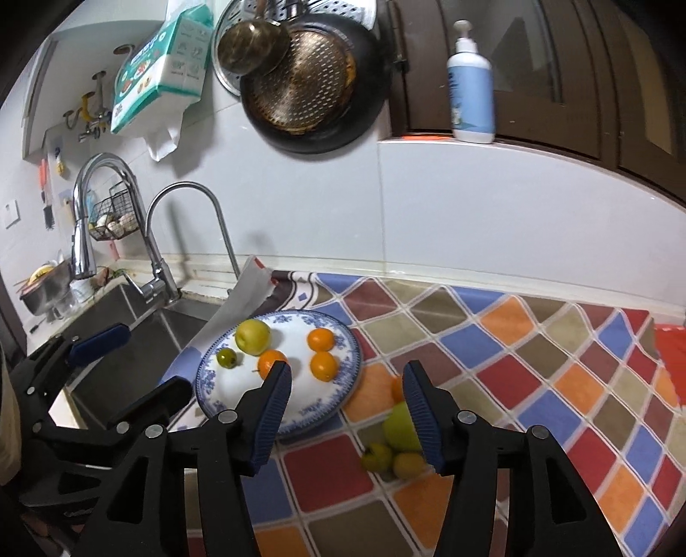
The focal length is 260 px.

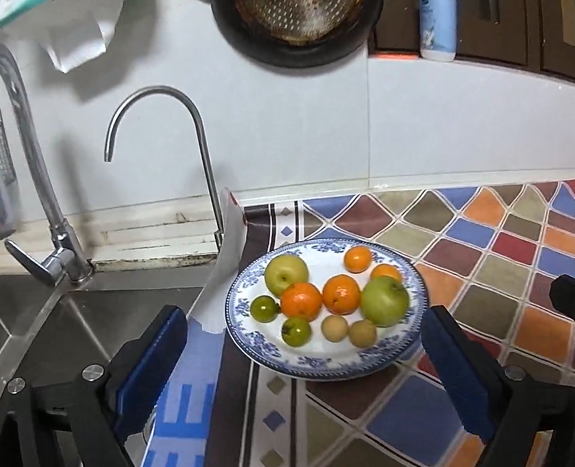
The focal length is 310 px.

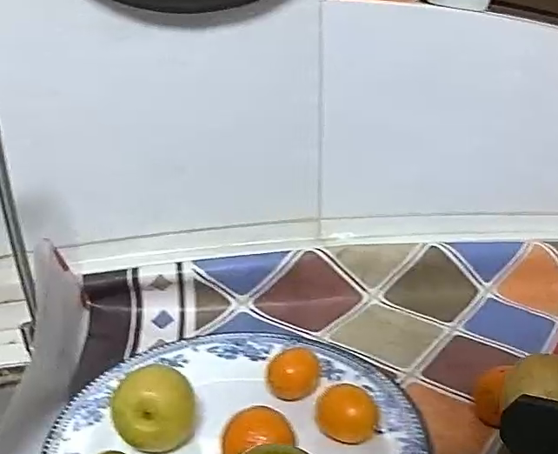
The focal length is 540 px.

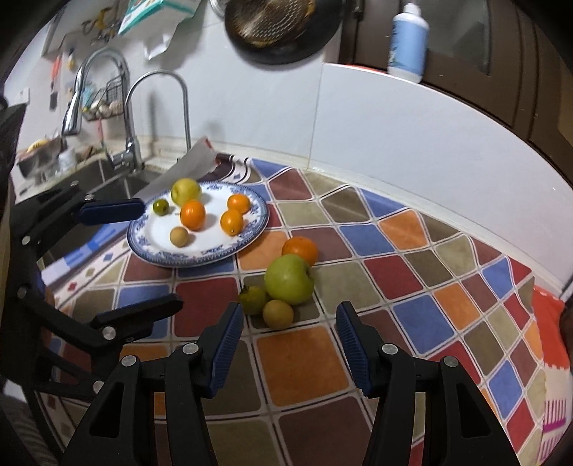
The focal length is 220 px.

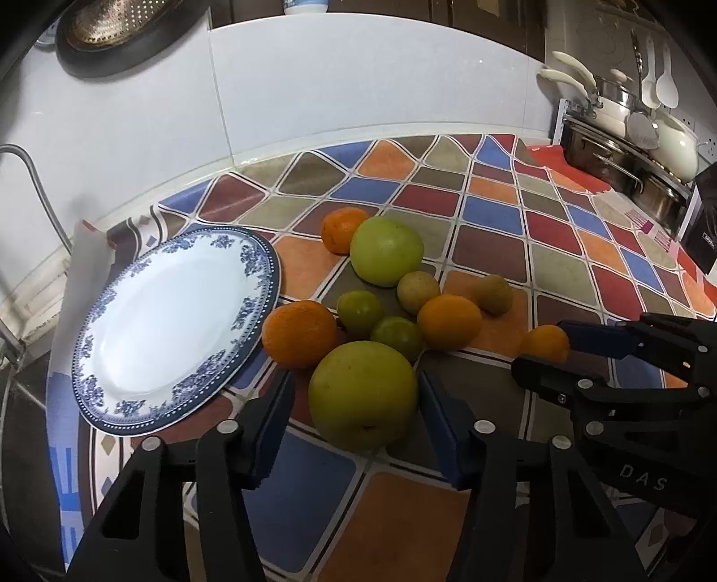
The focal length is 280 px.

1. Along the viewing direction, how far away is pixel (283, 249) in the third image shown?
around 17in
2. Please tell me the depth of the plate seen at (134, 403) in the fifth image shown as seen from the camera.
around 5in
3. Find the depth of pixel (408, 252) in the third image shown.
around 17in
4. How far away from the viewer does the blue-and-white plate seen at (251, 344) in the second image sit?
around 11in
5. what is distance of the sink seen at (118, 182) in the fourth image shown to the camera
around 18in
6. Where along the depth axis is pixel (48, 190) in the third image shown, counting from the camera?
around 16in
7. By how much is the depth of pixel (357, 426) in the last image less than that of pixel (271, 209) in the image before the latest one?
10in
